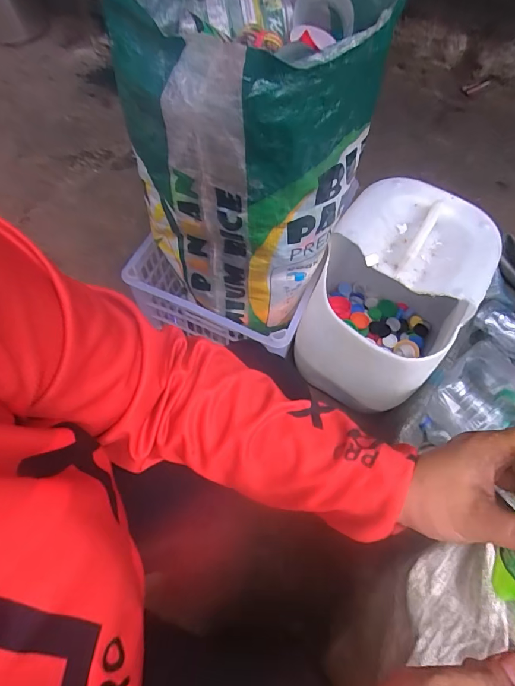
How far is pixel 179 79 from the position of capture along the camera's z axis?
13.38 inches

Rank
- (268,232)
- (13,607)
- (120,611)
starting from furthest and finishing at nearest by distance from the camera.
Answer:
(268,232), (120,611), (13,607)

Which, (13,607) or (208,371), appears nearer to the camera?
(13,607)

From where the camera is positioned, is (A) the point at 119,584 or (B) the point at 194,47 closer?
(A) the point at 119,584

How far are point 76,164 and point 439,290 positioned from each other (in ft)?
3.111

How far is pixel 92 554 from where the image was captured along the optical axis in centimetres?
23.8

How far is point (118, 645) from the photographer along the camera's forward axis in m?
0.261

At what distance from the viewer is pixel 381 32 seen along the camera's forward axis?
0.321 meters

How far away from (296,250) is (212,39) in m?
0.257

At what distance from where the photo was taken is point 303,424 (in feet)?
0.980

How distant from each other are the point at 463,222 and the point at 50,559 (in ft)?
2.063

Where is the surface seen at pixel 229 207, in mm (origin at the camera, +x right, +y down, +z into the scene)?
(-31, -154, 442)

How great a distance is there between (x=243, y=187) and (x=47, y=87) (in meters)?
1.070

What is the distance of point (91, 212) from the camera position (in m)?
0.983

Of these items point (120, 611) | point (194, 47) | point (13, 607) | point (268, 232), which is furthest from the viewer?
point (268, 232)

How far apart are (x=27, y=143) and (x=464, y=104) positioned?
1.344m

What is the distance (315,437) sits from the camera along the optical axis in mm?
291

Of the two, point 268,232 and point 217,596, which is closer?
point 268,232

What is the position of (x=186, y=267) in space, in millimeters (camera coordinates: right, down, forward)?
(-105, -113, 588)

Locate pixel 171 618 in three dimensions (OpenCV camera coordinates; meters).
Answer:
(-0.174, 0.563, 0.850)

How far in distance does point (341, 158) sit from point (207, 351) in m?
0.272

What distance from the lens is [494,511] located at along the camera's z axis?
0.742ft

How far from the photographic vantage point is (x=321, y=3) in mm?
408
